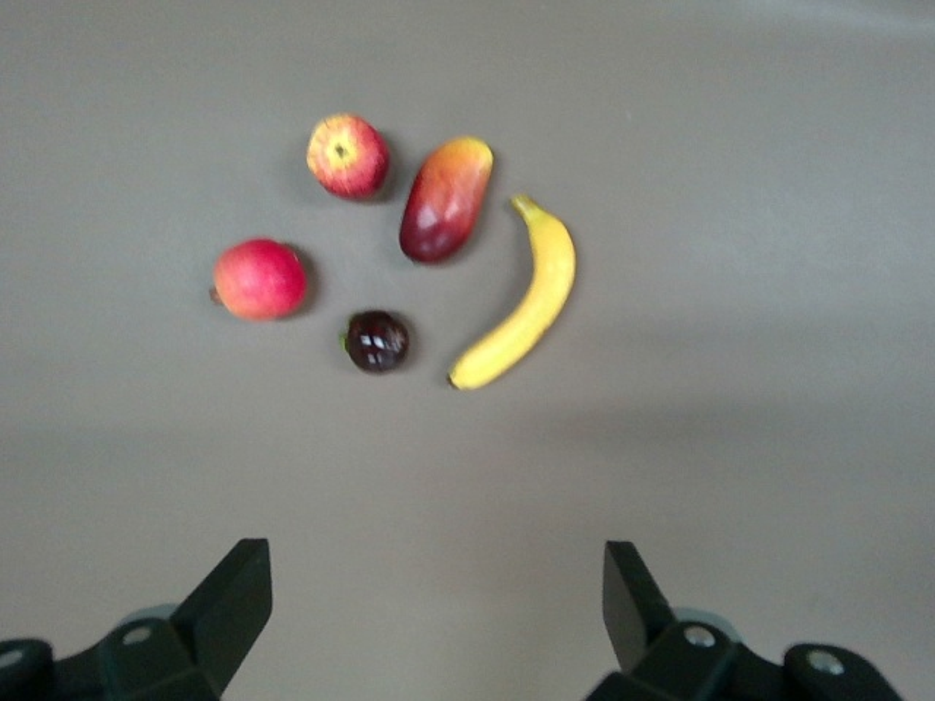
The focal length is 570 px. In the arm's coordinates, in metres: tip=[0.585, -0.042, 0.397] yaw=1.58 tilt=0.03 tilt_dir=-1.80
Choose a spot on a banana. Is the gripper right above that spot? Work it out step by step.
Banana: pixel (514, 336)
Spot straight below the gripper: (473, 386)
Offset right in the picture ≈ 0.039 m
Offset up in the picture ≈ 0.051 m
Picture right, in the arm's axes = (cos(yaw), sin(yaw)) = (cos(1.58), sin(1.58)) = (-0.009, 1.000)
Picture up, in the arm's axes = (-sin(yaw), cos(yaw)) = (-1.000, -0.009)
Move = offset right × picture right + offset up × picture up = 0.039 × (-0.009, 1.000) + 0.051 × (-1.000, -0.009) = (-0.051, 0.039) m
Goal = tip + move = (0.585, -0.042) + (-0.051, 0.039) = (0.534, -0.003) m
Distance to move = √((-0.051)² + 0.039²) = 0.064 m
Lined up (within 0.02 m)? 0.064 ≥ 0.02, so no
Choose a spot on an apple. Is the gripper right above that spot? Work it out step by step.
Apple: pixel (348, 154)
Spot straight below the gripper: (473, 386)
Offset right in the picture ≈ -0.101 m
Offset up in the picture ≈ 0.212 m
Picture right, in the arm's axes = (cos(yaw), sin(yaw)) = (cos(1.58), sin(1.58)) = (-0.009, 1.000)
Picture up, in the arm's axes = (-sin(yaw), cos(yaw)) = (-1.000, -0.009)
Move = offset right × picture right + offset up × picture up = -0.101 × (-0.009, 1.000) + 0.212 × (-1.000, -0.009) = (-0.211, -0.103) m
Goal = tip + move = (0.585, -0.042) + (-0.211, -0.103) = (0.374, -0.145) m
Distance to move = √((-0.211)² + (-0.103)²) = 0.235 m
Lined up (within 0.02 m)? 0.235 ≥ 0.02, so no
